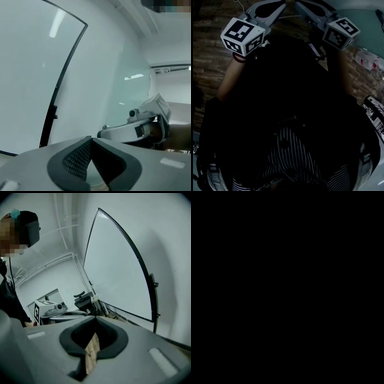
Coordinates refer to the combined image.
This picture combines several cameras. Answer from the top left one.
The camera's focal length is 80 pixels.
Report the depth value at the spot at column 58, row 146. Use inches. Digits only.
2.6
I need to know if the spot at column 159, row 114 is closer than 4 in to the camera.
No.
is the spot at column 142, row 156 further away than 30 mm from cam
Yes.
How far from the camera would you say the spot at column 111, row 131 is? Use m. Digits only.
0.116
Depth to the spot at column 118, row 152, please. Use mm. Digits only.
61
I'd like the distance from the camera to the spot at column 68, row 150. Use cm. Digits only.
6.2
